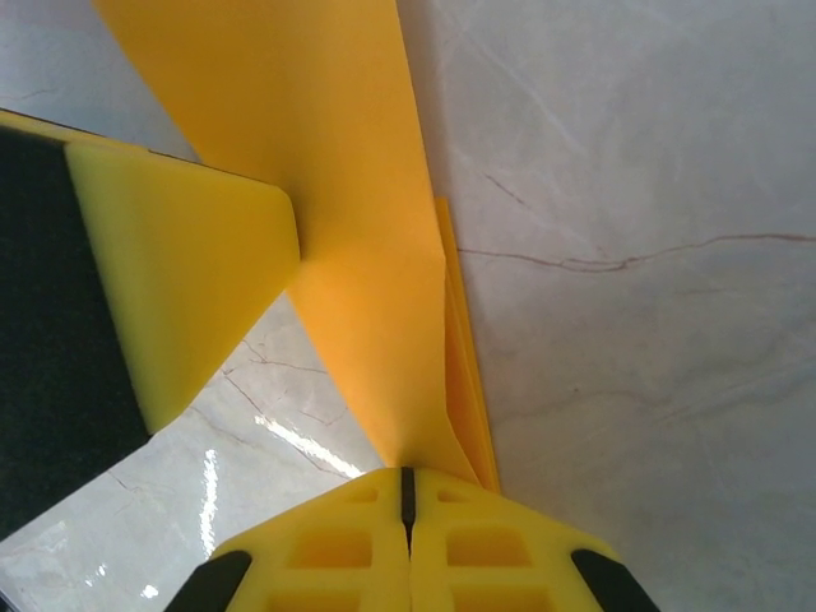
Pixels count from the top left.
[request] From the end effector's own viewpoint, up or down to point at the thin orange-yellow paper sheet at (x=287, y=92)?
[reply] up
[request] Estimate how far the thin orange-yellow paper sheet sits to the left or right of the gripper tips. I need it in millimeters.
[reply] 20 to the left
[request] how far do the fingers have to go forward to get to the thin orange-yellow paper sheet
I need it in millimeters. Digits only.
[reply] 21
